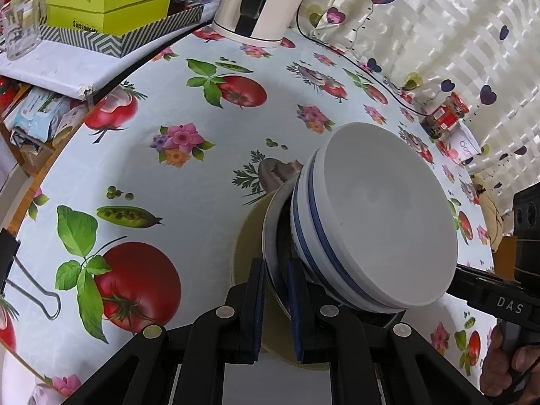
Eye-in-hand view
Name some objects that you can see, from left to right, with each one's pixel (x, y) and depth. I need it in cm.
- beige plate: [277, 339]; 13.3 cm
- glass jar: [445, 117]; 44.1 cm
- white plastic cup: [461, 140]; 46.2 cm

